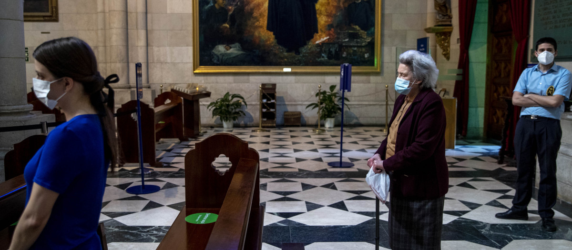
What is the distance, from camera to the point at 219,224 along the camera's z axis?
2.09m

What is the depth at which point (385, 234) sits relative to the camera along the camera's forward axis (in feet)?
14.5

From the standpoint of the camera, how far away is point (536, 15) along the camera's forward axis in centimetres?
766

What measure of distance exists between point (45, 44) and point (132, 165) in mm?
6411

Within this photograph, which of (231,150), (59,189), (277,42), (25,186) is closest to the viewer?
(59,189)

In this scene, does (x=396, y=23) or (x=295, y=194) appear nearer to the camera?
(x=295, y=194)

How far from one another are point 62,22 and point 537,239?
12404 mm

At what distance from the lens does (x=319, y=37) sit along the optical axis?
12.8 metres

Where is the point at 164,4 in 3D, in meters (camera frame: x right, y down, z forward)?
(-3.27, -3.25, 12.55)

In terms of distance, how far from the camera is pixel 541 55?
4445 millimetres

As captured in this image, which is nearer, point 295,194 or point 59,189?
point 59,189

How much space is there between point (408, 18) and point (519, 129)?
876cm

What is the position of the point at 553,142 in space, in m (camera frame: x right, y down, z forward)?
(2.54, 0.17, 4.44)

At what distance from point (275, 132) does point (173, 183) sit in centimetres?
545

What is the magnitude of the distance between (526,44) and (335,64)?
5.64 m

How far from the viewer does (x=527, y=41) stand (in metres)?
7.95

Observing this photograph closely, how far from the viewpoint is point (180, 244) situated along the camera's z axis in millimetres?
2889

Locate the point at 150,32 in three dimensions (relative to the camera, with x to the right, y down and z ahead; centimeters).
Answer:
(-365, -251, 1265)

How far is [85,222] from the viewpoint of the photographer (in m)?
1.66

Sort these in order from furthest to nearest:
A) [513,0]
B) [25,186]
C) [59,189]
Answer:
[513,0] → [25,186] → [59,189]

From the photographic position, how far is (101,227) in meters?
2.65

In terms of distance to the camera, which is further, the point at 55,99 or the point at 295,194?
the point at 295,194

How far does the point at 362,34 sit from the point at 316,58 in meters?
1.41
